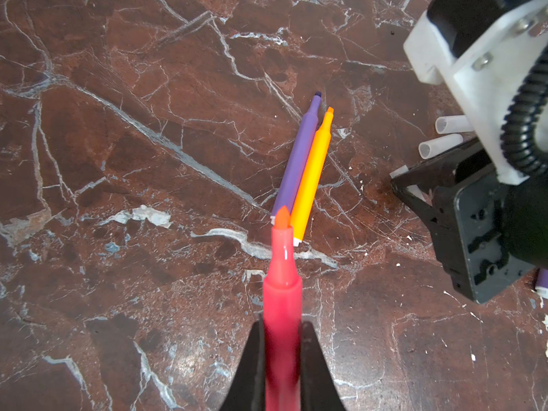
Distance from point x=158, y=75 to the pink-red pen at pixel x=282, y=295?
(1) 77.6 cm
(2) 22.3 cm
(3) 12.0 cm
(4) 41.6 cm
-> (2) 22.3 cm
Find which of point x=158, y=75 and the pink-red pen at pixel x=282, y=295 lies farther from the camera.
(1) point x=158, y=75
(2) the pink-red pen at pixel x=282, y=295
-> (1) point x=158, y=75
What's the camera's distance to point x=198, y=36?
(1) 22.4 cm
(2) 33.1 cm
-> (1) 22.4 cm
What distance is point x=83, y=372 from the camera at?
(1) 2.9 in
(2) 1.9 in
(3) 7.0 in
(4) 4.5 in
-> (3) 7.0 in
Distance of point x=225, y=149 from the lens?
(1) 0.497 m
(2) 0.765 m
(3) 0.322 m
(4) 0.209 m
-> (4) 0.209 m
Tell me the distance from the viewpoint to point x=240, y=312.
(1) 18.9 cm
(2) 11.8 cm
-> (1) 18.9 cm
